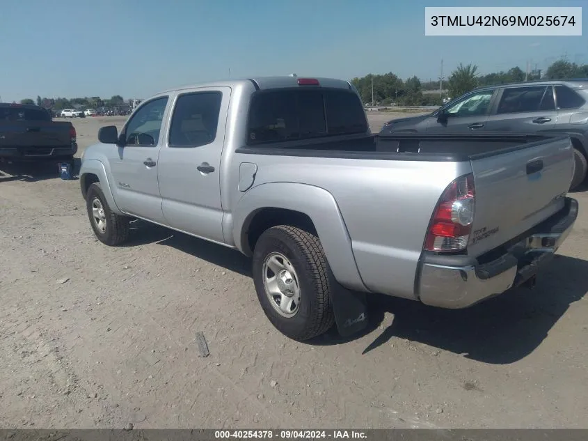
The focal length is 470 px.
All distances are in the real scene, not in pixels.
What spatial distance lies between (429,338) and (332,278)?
99 centimetres

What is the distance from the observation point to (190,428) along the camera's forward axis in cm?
273

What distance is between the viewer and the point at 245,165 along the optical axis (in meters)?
3.67

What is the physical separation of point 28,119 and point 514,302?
11.7 m

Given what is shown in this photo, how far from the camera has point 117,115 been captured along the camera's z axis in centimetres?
6388

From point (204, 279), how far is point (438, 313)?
7.54ft

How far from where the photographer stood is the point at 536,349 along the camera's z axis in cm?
331

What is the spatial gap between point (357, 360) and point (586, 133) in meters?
6.17

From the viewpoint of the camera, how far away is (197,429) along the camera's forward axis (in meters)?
2.72

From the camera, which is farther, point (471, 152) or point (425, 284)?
point (471, 152)

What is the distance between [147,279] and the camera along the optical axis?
4891mm

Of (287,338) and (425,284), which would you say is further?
(287,338)

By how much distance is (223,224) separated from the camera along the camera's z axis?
3990 millimetres

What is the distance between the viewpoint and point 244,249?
3.89 metres

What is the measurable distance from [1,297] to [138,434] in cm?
272

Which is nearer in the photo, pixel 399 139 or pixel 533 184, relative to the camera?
pixel 533 184

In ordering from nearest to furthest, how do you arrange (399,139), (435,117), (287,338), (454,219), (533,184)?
(454,219) < (533,184) < (287,338) < (399,139) < (435,117)

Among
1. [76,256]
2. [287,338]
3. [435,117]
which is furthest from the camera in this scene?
[435,117]

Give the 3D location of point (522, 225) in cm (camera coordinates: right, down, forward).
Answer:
(152, 3, 313)

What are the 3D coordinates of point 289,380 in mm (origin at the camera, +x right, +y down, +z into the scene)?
(-28, 1063, 3129)

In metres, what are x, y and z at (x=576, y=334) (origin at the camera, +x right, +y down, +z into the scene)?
(2.07, 0.84, 3.45)

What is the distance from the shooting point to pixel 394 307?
13.3ft

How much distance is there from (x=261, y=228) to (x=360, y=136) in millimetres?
1602
